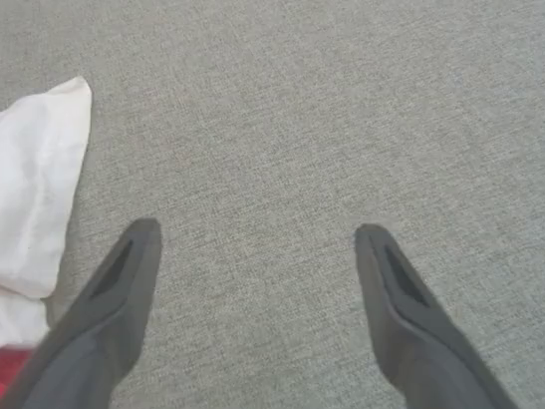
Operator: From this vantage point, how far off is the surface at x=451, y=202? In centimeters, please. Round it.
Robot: About 19 centimeters.
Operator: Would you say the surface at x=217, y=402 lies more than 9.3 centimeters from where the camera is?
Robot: Yes.
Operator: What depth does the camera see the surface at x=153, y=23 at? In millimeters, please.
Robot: About 265 millimeters.
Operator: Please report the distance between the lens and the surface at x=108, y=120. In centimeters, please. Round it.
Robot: About 22 centimeters.
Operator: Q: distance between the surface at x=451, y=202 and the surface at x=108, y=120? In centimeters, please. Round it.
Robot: About 15 centimeters.
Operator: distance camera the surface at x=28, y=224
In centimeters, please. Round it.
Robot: About 17 centimeters.
